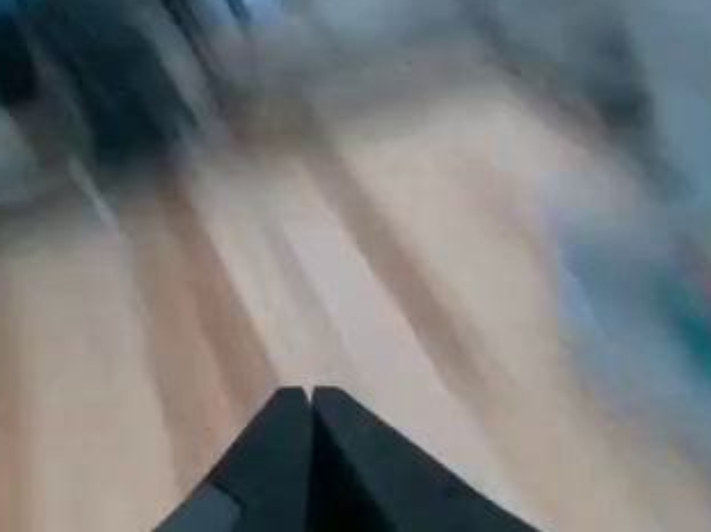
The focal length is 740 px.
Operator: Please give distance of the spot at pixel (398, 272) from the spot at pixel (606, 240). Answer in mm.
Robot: 131 mm.
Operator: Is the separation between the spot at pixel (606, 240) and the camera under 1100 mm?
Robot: Yep.
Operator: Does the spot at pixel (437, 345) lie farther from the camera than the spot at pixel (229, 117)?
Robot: Nope.
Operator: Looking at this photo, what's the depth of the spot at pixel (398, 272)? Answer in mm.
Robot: 516 mm.
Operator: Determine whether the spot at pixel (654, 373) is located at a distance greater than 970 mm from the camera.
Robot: Nope.
